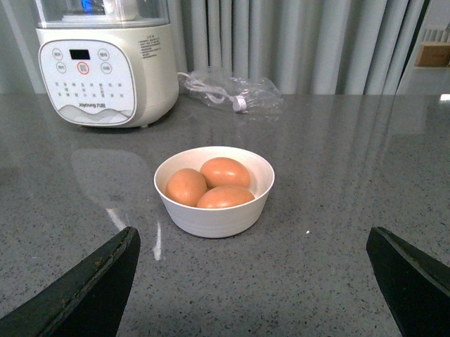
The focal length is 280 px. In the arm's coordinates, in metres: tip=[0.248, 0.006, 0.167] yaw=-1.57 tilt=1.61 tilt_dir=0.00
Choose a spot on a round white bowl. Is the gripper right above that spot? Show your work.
Round white bowl: at (214, 220)
Where the gripper would land: below the picture
Error right in the picture ≈ -0.020 m
Error up in the picture ≈ 0.114 m
Picture right, in the arm's axes = (cos(yaw), sin(yaw)) = (cos(-1.57), sin(-1.57)) = (0.001, -1.000)
Picture up, in the arm's axes = (-sin(yaw), cos(yaw)) = (1.000, 0.001)
Move = error right × picture right + error up × picture up = -0.020 × (0.001, -1.000) + 0.114 × (1.000, 0.001) = (0.114, 0.020) m
Target = tip + move = (0.248, 0.006) + (0.114, 0.020) = (0.362, 0.026) m
Distance to move = √(0.114² + 0.020²) = 0.116 m
Lined up (within 0.02 m)? 0.116 ≥ 0.02, so no
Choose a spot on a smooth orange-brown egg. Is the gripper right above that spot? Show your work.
Smooth orange-brown egg: at (226, 173)
Where the gripper would land: below the picture
Error right in the picture ≈ -0.010 m
Error up in the picture ≈ 0.184 m
Picture right, in the arm's axes = (cos(yaw), sin(yaw)) = (cos(-1.57), sin(-1.57)) = (0.001, -1.000)
Picture up, in the arm's axes = (-sin(yaw), cos(yaw)) = (1.000, 0.001)
Move = error right × picture right + error up × picture up = -0.010 × (0.001, -1.000) + 0.184 × (1.000, 0.001) = (0.184, 0.010) m
Target = tip + move = (0.248, 0.006) + (0.184, 0.010) = (0.432, 0.016) m
Distance to move = √(0.184² + 0.010²) = 0.184 m
Lined up (within 0.02 m)? 0.184 ≥ 0.02, so no
